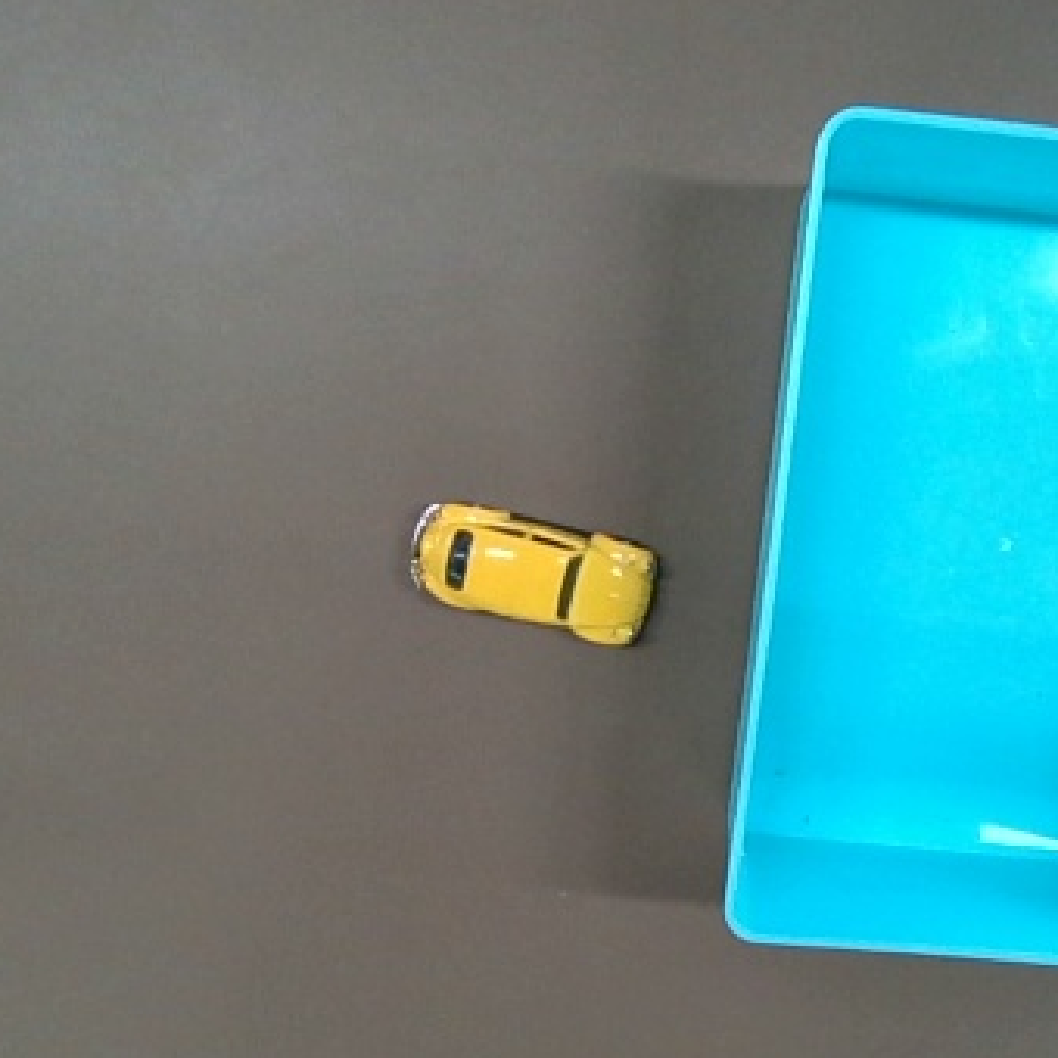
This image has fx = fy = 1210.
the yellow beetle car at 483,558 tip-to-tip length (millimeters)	112
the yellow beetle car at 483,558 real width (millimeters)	43
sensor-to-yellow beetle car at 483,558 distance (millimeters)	531
